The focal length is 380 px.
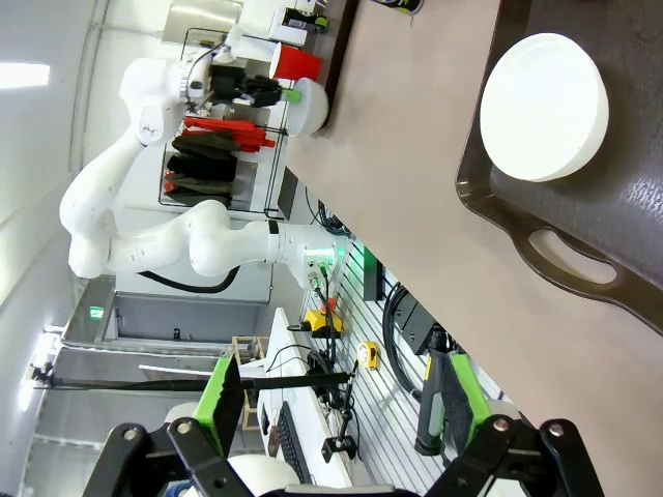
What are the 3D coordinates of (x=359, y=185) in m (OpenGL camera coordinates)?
(0.039, 0.118, -0.617)

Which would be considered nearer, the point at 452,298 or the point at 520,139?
the point at 520,139

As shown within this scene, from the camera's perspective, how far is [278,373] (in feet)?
4.004

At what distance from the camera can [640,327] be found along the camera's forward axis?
0.190 metres

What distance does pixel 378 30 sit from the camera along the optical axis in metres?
0.583

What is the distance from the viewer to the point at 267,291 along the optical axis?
15.631 ft

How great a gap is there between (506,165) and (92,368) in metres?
4.488

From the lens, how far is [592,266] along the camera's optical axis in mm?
229

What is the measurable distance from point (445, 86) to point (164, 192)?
13.949 feet

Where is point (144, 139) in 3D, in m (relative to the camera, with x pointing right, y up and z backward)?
(-0.377, 0.231, -0.648)

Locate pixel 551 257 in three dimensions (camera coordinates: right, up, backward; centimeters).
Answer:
(17.1, 0.0, -26.5)

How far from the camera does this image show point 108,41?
3251 millimetres

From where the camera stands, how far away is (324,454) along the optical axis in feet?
2.794

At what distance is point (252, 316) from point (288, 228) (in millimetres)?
4082

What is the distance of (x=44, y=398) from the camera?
8.990 feet

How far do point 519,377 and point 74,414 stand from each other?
3.910 meters

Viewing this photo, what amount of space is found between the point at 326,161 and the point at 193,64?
0.338 m

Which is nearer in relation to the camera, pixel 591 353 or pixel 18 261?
pixel 591 353

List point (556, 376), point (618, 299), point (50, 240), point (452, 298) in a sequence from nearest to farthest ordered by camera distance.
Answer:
1. point (618, 299)
2. point (556, 376)
3. point (452, 298)
4. point (50, 240)

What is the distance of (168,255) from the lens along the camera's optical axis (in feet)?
2.869

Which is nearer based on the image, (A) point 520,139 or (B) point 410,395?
(A) point 520,139

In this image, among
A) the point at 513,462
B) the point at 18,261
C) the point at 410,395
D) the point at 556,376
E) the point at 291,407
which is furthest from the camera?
the point at 18,261

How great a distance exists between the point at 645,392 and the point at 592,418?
0.049 meters
